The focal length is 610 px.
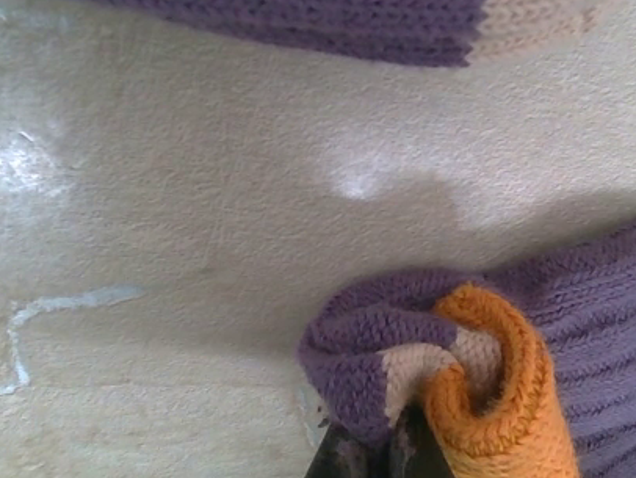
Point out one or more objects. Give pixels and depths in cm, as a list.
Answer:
- rolled cuff (475, 380): 8.9 cm
- table (108, 248): 9.0 cm

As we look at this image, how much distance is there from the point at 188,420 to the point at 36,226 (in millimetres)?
44

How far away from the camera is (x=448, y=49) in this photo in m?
0.065

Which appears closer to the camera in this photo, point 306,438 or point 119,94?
point 119,94

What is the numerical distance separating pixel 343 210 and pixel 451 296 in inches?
0.89

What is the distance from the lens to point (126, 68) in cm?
7.8

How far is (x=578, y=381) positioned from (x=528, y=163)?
1.68 inches

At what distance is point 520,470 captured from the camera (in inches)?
3.37

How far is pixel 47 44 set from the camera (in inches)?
2.95

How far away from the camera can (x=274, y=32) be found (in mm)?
65

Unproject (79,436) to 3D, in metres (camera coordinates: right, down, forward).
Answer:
(-0.041, 0.034, 0.108)

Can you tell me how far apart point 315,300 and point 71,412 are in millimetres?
45

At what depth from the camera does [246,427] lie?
11.3 cm

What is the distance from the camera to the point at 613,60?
0.086 meters

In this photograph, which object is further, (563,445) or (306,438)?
(306,438)

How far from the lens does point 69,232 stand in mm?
88

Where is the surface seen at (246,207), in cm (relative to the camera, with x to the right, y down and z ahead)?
(-1.0, -0.5, 9.0)
